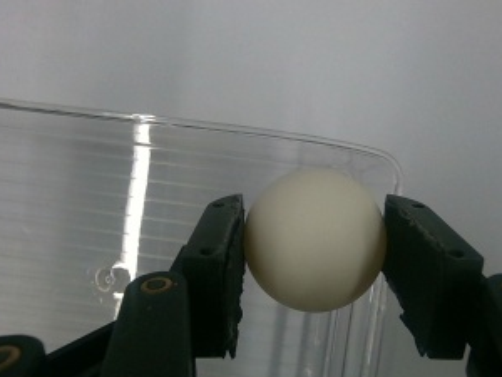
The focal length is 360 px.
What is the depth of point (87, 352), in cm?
6.2
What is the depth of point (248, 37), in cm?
20.0
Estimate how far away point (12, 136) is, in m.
0.201
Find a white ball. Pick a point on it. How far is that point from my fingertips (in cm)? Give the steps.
Where the fingertips would meet: at (313, 225), depth: about 11.4 cm
White ball: at (315, 230), depth: about 7.9 cm
Ahead = object depth - fingertip depth = 7.9 - 11.4 = -3.5 cm
Right of the fingertips: about -0.3 cm
Down from the fingertips: about -0.1 cm
Distance = sqrt(ahead^2 + right^2 + down^2) = sqrt((-3.5)^2 + (-0.3)^2 + (-0.1)^2) = 3.5 cm
